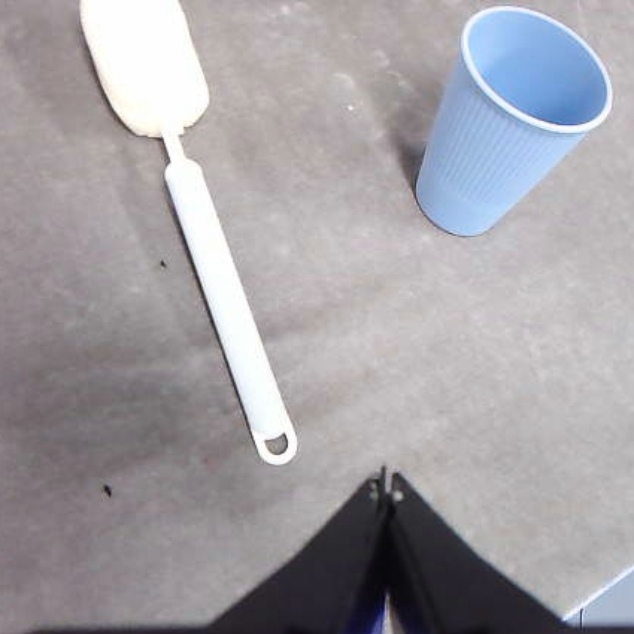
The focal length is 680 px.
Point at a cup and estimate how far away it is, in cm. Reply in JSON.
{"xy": [528, 88], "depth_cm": 37.6}
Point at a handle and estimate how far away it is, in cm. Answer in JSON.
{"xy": [243, 349], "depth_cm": 32.7}
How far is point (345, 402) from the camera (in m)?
0.347
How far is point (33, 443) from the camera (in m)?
0.295
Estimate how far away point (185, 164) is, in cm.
35.3
